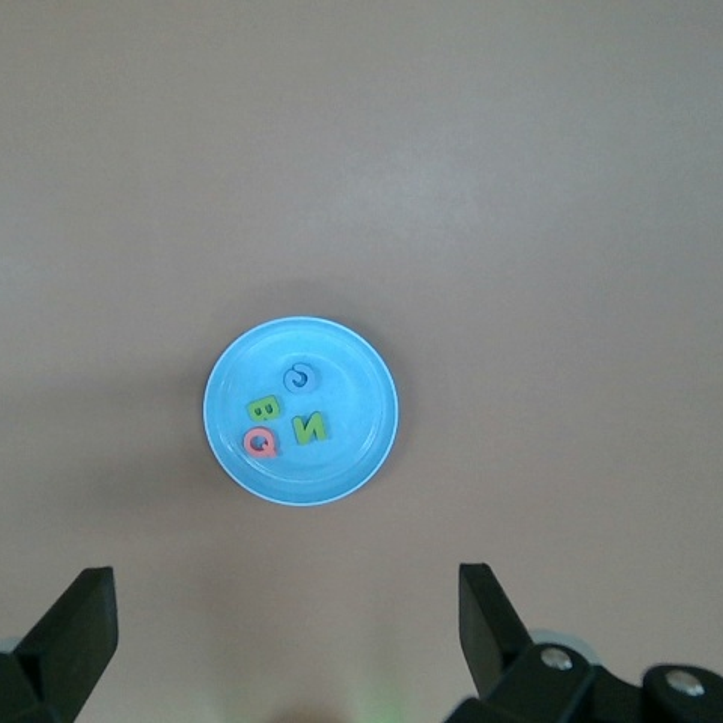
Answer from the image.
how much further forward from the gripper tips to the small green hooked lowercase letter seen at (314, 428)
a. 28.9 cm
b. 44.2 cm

b. 44.2 cm

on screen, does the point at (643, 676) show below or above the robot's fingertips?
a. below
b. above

a. below

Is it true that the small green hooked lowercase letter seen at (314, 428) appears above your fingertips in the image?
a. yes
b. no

a. yes

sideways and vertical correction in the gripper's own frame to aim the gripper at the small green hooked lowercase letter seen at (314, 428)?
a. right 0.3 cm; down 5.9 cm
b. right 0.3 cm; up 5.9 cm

a. right 0.3 cm; down 5.9 cm

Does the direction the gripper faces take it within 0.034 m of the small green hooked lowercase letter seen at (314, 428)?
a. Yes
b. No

b. No

